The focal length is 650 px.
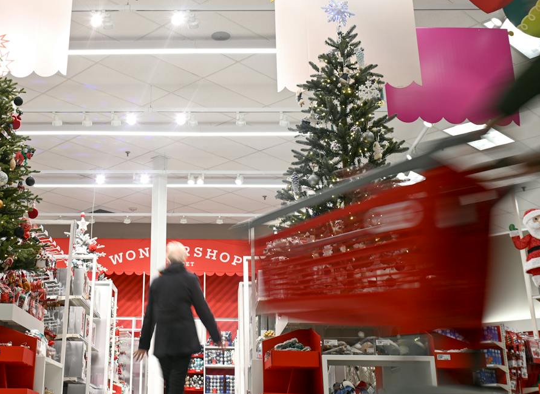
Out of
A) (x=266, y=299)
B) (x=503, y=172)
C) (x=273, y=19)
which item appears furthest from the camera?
(x=273, y=19)

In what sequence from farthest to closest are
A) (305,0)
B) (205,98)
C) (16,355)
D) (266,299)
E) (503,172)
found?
(205,98), (305,0), (16,355), (266,299), (503,172)

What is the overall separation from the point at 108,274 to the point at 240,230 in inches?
548

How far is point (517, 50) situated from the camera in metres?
8.55

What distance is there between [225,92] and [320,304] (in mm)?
7660

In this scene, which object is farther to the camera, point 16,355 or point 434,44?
point 434,44

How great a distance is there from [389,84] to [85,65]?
480cm

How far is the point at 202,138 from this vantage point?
1161 cm

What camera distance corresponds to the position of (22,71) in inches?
227

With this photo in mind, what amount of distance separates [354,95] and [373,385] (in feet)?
8.20

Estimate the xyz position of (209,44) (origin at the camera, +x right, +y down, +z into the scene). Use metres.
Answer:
(-0.82, -2.05, 8.59)

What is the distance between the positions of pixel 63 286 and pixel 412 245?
5.95 m

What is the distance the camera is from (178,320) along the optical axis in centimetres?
523

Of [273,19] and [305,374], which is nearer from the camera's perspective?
[305,374]

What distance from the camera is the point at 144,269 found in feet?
52.8

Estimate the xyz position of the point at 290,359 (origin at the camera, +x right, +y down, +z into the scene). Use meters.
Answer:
(0.14, 1.17, 4.81)

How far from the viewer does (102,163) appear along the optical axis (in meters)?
12.9

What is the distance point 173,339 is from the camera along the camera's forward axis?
516 centimetres

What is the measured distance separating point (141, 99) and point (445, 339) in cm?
718

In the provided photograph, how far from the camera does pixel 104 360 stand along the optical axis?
9262 mm

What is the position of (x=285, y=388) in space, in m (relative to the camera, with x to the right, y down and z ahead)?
(0.11, 1.47, 5.09)

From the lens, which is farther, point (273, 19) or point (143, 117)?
point (143, 117)

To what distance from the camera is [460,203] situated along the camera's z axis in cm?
204
